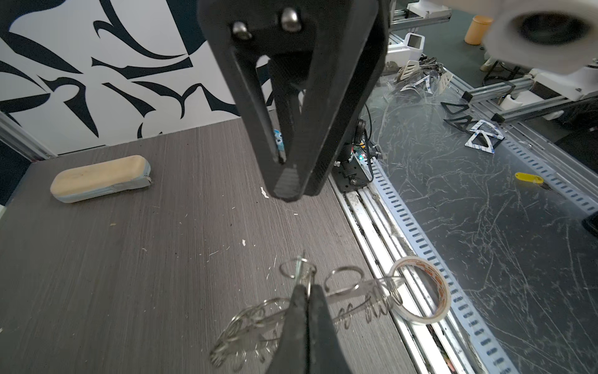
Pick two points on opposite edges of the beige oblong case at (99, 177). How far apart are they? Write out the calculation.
Real span: about 7.0 cm
Edges: (97, 163), (103, 194)
Apparent span = sqrt((103 - 97)^2 + (194 - 163)^2) = 32 px
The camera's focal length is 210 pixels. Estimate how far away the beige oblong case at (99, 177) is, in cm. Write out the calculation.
Distance = focal length * real span / apparent span = 210 * 7.0 / 32 = 45.9 cm
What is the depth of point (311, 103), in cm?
7.2
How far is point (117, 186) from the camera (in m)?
0.459
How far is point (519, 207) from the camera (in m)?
0.436
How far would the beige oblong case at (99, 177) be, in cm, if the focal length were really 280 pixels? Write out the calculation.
Distance = focal length * real span / apparent span = 280 * 7.0 / 32 = 61.2 cm
